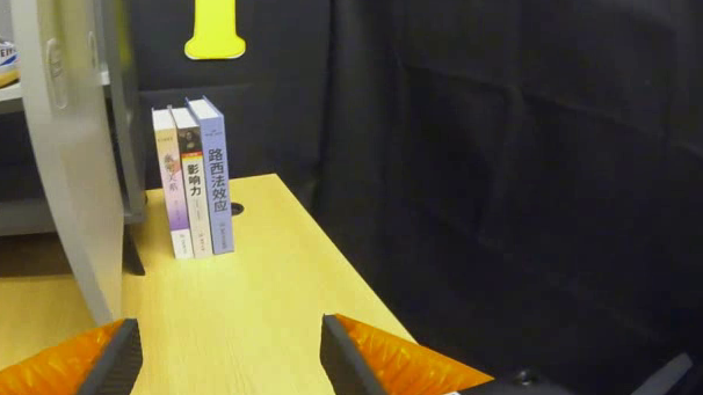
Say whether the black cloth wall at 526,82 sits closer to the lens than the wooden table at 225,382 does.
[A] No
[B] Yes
[A] No

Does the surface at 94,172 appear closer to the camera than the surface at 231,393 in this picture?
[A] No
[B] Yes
[B] Yes

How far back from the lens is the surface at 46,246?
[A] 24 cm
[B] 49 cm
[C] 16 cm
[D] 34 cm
[B] 49 cm

